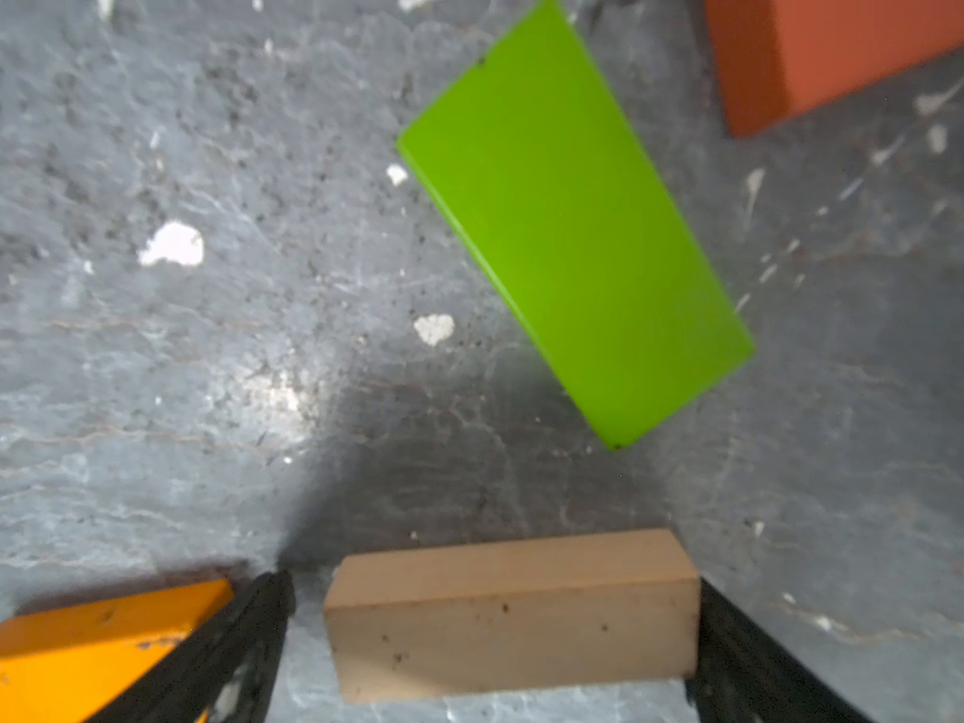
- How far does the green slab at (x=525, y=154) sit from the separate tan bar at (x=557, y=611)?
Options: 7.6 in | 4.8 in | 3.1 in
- 3.1 in
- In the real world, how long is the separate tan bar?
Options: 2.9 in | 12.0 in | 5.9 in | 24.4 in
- 2.9 in
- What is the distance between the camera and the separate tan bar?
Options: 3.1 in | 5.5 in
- 3.1 in
